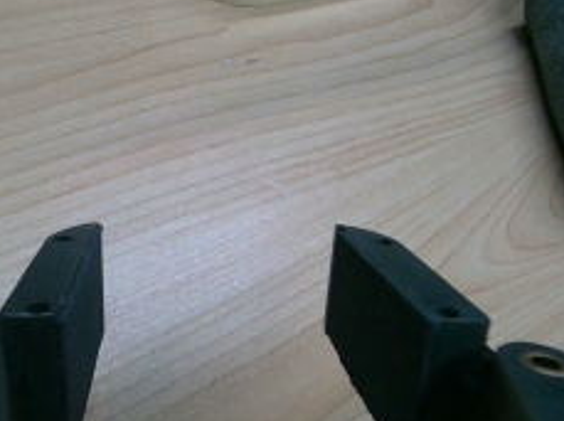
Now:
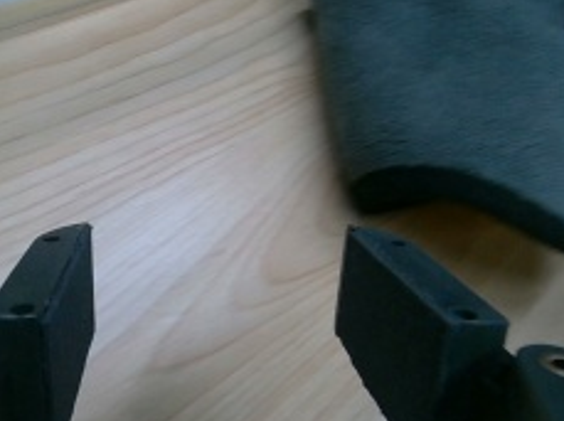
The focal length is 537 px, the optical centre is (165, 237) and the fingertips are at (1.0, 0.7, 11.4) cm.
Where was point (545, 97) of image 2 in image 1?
out of view
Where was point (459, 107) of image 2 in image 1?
out of view
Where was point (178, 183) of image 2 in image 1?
[428, 153]
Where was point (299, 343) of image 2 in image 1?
[547, 299]
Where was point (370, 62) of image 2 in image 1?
out of view
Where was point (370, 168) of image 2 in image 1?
out of view
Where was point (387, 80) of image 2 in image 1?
out of view
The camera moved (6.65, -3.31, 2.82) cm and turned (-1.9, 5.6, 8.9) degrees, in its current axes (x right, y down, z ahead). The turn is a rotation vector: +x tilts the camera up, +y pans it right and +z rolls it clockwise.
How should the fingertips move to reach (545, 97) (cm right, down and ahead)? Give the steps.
In image 1: out of view, so can't triangulate
Depth ≈ 17.5 cm
Right of the camera = (x − centre x) × depth ÷ focal length = (545 − 165) × 17.5 ÷ 537 = 12.4 cm
Down from the camera = (y − centre y) × depth ÷ focal length = (97 − 237) × 17.5 ÷ 537 = -4.6 cm
Offset = (right, down, depth) − fingertips = (12.4, -4.6, 17.5) − (1.0, 0.7, 11.4) = (11.4, -5.3, 6.1) cm
Between the fingers? no
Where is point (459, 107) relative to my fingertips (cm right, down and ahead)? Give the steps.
In image 1: out of view, so can't triangulate
Depth ≈ 17.0 cm
Right of the camera = (x − centre x) × depth ÷ focal length = (459 − 165) × 17.0 ÷ 537 = 9.3 cm
Down from the camera = (y − centre y) × depth ÷ focal length = (107 − 237) × 17.0 ÷ 537 = -4.1 cm
Offset = (right, down, depth) − fingertips = (9.3, -4.1, 17.0) − (1.0, 0.7, 11.4) = (8.3, -4.8, 5.6) cm
Between the fingers? no
